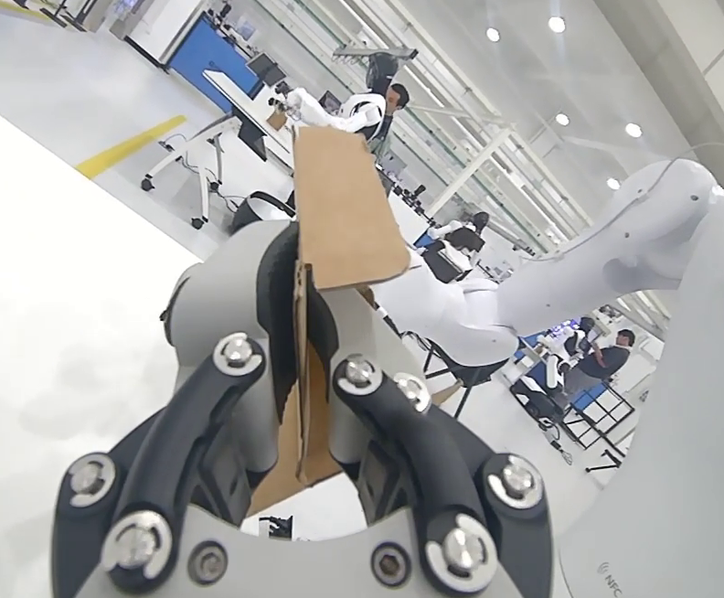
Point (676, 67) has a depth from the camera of 4.61 metres.
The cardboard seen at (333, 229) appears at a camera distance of 0.11 metres.
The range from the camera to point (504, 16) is 5.02 metres.
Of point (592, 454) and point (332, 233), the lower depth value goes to point (332, 233).
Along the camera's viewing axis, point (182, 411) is 0.08 metres out.
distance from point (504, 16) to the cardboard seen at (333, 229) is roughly 6.14 metres
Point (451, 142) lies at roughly 6.16 metres from the camera.
